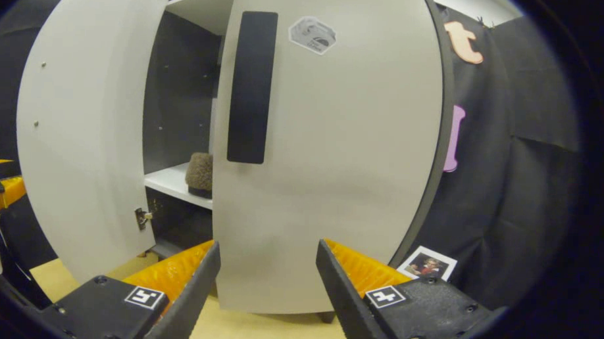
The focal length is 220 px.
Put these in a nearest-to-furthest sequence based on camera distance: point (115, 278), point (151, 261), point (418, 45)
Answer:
point (418, 45) → point (115, 278) → point (151, 261)

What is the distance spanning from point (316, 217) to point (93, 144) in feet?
1.182

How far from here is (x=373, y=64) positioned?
7.26 inches

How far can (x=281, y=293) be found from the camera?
27.5cm

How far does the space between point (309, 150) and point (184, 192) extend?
257 mm

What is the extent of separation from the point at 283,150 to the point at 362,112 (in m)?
0.091

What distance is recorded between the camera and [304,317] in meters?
0.380

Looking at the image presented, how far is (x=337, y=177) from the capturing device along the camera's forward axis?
220 millimetres

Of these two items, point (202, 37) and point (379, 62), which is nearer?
point (379, 62)

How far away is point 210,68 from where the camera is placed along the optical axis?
1.659 ft

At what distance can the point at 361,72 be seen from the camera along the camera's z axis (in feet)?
0.612

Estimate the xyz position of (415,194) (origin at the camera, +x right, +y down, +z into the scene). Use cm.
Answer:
(14.6, 3.6, 24.1)

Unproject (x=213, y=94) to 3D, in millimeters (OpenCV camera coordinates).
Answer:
(-261, -261, 561)

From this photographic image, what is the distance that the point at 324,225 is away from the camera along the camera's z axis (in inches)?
9.37

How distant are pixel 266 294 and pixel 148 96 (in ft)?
1.536

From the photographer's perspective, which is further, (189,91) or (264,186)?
(189,91)

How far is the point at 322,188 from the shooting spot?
22.2 cm

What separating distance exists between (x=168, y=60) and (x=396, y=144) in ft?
1.551

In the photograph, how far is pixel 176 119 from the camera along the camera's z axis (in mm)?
424

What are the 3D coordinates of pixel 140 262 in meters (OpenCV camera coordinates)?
(-0.452, 0.324, 0.425)

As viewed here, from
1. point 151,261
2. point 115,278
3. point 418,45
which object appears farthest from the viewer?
point 151,261
